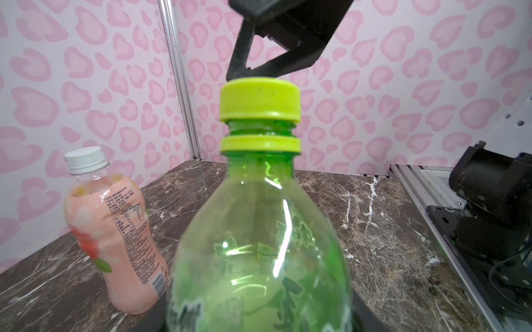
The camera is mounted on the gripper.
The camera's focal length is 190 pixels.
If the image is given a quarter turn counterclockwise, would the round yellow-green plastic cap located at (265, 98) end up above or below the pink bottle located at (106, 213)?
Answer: above
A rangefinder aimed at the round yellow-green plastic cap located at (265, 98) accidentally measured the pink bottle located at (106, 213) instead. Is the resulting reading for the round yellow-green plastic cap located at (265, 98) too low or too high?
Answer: too high
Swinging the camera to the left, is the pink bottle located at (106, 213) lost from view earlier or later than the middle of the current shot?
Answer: later
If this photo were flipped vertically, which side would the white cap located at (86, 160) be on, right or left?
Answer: left
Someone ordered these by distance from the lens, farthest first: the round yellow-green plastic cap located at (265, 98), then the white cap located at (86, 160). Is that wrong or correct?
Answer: wrong
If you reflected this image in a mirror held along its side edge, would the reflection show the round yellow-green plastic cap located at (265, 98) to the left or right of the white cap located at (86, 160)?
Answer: left
